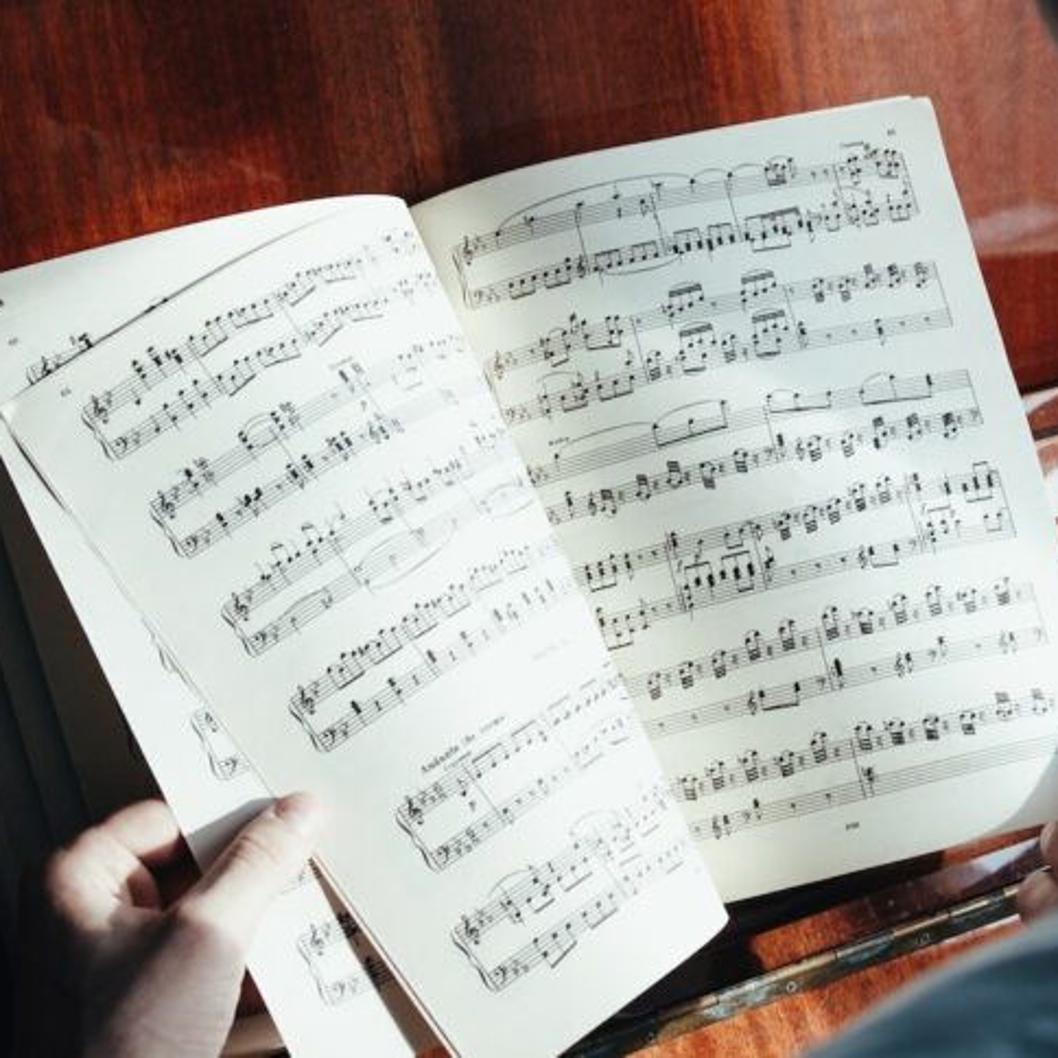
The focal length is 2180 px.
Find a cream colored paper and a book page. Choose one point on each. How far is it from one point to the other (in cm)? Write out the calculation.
Cream colored paper: pixel (790, 477), depth: about 81.1 cm
Book page: pixel (110, 626), depth: about 72.2 cm
Gap across the image: about 23.9 cm
Depth gap = 81.1 - 72.2 = 8.9 cm
Straight-line distance = sqrt(gap across the image^2 + depth gap^2) = sqrt(23.9^2 + 8.9^2) = 25.5 cm
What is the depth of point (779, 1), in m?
0.859
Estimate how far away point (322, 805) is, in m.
0.733
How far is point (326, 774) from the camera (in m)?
0.737
